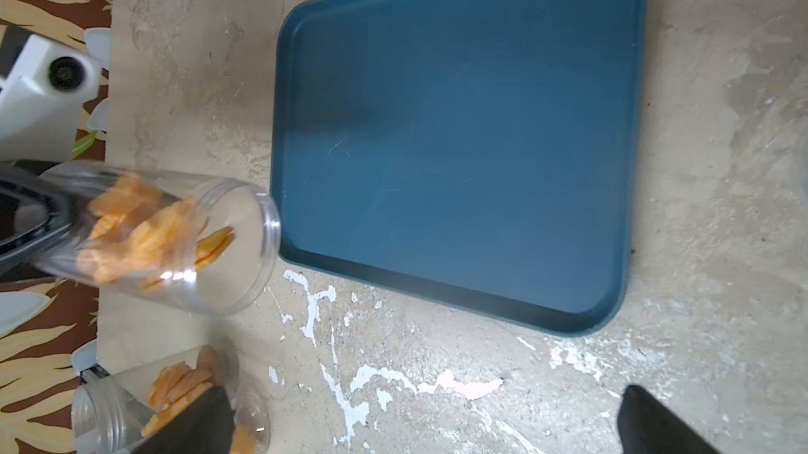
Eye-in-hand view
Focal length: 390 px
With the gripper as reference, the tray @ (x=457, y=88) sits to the right.
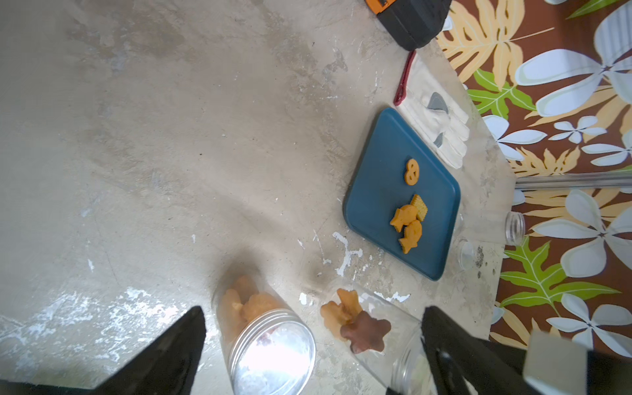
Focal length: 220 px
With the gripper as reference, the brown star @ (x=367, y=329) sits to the right.
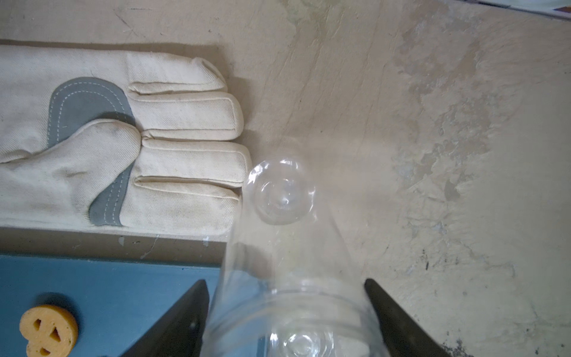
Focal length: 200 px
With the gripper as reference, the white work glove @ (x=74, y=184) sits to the left.
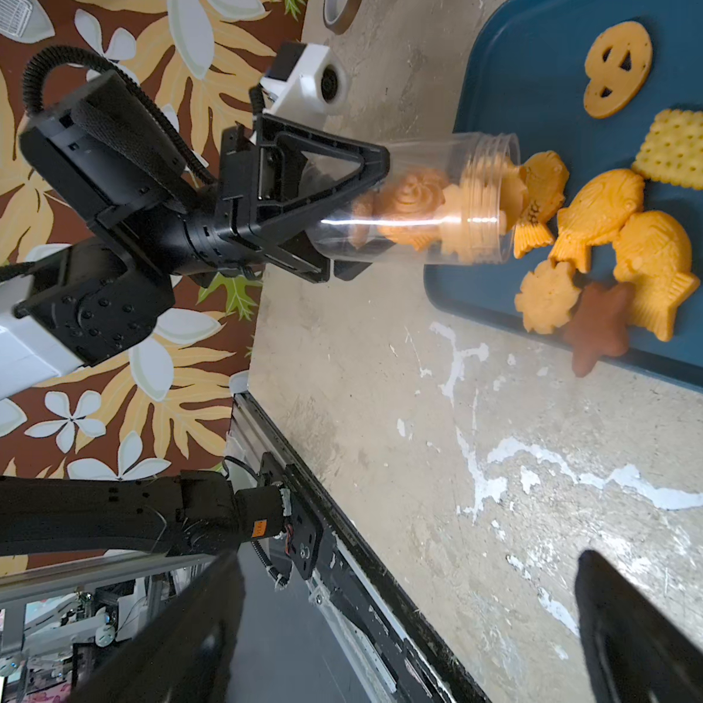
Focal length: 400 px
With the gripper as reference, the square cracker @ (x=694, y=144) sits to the right.
